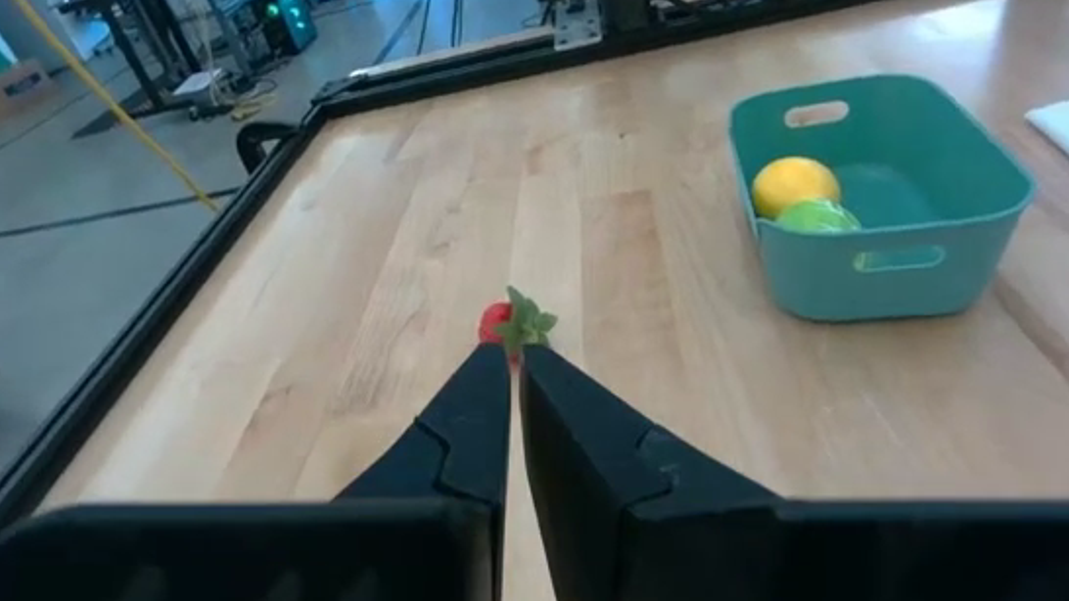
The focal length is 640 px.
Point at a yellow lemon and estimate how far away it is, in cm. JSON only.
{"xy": [795, 181], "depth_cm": 32.9}
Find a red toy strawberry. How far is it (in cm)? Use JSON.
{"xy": [517, 325], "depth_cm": 32.8}
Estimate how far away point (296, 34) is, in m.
4.732
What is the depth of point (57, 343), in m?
2.288
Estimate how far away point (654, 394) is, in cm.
29.2
